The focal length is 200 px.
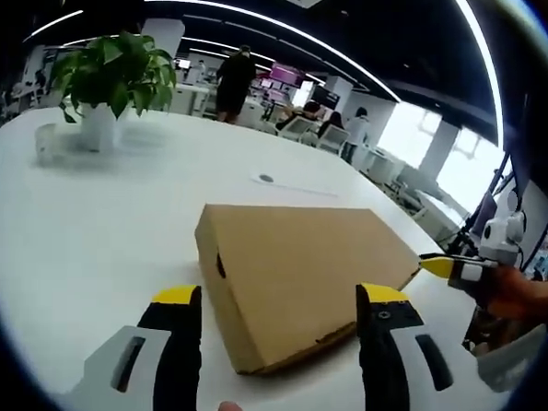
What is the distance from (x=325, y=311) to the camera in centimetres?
12.8

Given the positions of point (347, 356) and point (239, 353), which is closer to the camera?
point (239, 353)

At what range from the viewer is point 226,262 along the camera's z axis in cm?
14.0

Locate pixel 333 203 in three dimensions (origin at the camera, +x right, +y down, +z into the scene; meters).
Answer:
(0.171, -0.006, 0.539)

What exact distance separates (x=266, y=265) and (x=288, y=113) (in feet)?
8.233

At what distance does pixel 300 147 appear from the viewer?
0.993 metres

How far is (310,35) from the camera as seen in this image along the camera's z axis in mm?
2933

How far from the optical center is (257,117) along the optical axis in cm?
290.0

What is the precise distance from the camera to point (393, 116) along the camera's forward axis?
455.7 cm

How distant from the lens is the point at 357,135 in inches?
127.56

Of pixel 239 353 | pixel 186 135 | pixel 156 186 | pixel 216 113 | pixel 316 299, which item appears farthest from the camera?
pixel 216 113

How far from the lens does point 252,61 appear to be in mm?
2121

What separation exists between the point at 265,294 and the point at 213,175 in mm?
354

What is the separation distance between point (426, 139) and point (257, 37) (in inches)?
213.71

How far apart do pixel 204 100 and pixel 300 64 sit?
462.1cm

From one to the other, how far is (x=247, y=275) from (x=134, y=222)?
0.698ft

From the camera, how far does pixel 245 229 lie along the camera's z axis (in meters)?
0.178

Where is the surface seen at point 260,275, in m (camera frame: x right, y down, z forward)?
(-0.011, 0.052, 0.141)

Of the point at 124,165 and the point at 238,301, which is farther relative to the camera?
the point at 124,165

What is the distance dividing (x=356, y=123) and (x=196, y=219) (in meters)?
3.735

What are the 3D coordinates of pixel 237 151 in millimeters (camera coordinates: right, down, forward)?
(-121, -176, 614)

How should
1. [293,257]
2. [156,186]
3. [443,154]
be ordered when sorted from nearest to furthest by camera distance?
1. [293,257]
2. [156,186]
3. [443,154]

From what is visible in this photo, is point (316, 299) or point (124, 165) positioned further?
point (124, 165)
